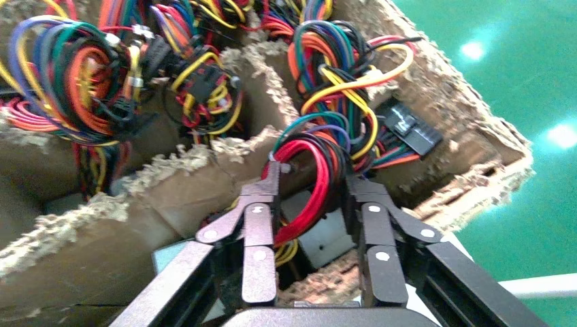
> What's the camera's distance to the power supply at (x=326, y=235)? Tell me briefly.
About 25.4 centimetres from the camera.
> Give the depth of pixel (x=43, y=53) relative to the camera. Tell me briefly.
Pixel (x=43, y=53) sits about 11.6 centimetres away.
> Next, the distance between the power supply at (x=326, y=235) and pixel (x=539, y=35). Tell me briefly.
Approximately 202.1 centimetres.
> Tell me the distance between the camera and pixel (x=113, y=94). Tell me briefly.
The camera is 16.0 centimetres from pixel (x=113, y=94).
